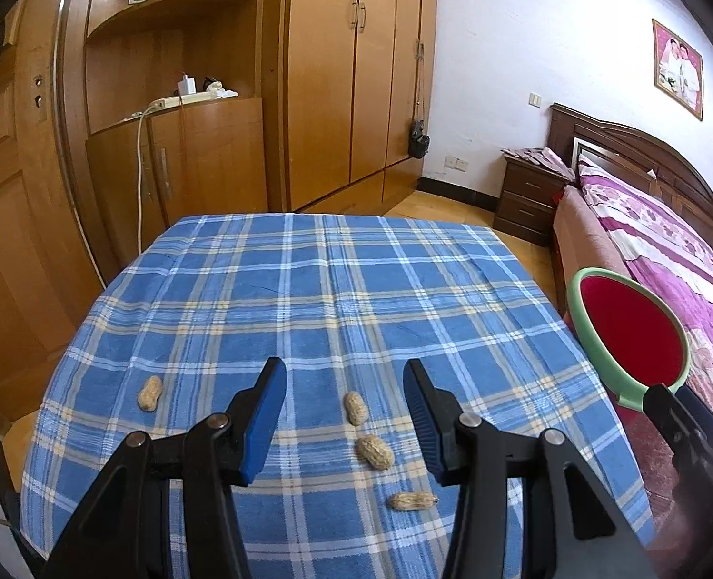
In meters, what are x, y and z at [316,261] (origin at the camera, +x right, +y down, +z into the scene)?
(-0.049, -0.035, 0.361)

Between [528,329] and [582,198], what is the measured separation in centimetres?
158.4

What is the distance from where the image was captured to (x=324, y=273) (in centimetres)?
34.5

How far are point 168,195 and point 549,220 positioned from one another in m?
2.012

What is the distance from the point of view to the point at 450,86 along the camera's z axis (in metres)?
1.687

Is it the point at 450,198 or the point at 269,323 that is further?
the point at 450,198

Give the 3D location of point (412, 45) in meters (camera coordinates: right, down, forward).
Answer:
(0.337, -1.411, 1.233)

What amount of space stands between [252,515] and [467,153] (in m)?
2.332

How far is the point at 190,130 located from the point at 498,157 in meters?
2.014

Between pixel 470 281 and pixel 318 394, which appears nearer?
pixel 318 394

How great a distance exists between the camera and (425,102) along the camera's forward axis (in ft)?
5.593

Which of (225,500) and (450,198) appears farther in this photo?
(450,198)

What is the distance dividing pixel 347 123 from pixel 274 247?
886 mm

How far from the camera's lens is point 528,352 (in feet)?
0.853

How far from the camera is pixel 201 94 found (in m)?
0.599

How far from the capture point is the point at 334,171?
109.2 cm

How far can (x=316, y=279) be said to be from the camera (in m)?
0.332

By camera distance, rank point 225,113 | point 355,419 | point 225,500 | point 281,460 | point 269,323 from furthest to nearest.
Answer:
point 225,113, point 269,323, point 355,419, point 281,460, point 225,500

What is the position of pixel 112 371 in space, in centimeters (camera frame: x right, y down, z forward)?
(-23.0, 7.8, 19.6)

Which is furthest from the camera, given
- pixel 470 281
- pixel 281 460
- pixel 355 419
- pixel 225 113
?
pixel 225 113

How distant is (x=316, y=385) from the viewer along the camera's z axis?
0.732 ft

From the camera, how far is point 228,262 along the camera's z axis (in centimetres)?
35.1

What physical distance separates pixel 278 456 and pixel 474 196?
230.2cm
